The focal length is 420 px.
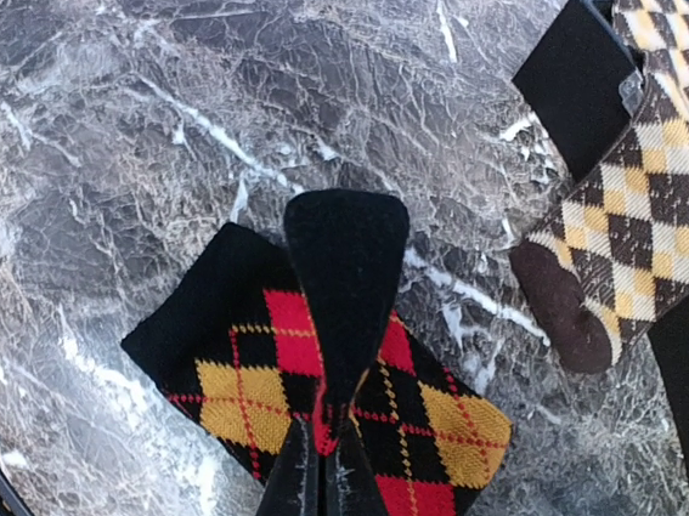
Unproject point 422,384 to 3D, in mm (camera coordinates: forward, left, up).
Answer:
(136, -27, -43)

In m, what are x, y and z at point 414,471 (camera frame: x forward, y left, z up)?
(0.120, -0.023, -0.068)

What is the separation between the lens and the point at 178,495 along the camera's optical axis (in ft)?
0.464

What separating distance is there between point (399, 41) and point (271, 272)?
0.513 feet

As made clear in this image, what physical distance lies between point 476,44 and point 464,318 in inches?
6.66

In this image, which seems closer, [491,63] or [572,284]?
[572,284]

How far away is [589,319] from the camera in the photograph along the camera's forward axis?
0.568 feet

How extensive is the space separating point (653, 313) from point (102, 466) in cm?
26.3

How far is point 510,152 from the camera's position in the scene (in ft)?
0.682

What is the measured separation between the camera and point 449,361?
17.3cm

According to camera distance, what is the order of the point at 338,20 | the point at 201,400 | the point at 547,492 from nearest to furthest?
the point at 201,400 < the point at 547,492 < the point at 338,20

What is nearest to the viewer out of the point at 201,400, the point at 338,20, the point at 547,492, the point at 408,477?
the point at 408,477

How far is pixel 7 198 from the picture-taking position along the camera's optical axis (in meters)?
0.161

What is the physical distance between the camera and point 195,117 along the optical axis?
187 mm

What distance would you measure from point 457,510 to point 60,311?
0.179 m

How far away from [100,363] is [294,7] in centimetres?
21.8

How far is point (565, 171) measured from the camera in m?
0.211

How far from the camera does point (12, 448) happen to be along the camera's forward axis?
13.2 centimetres

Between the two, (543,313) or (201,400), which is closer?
(201,400)

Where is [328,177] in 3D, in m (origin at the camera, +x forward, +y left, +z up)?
(0.188, 0.007, 0.037)

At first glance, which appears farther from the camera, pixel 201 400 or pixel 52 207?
pixel 52 207

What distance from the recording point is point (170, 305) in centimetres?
15.1

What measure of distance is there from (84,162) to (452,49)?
0.702 feet
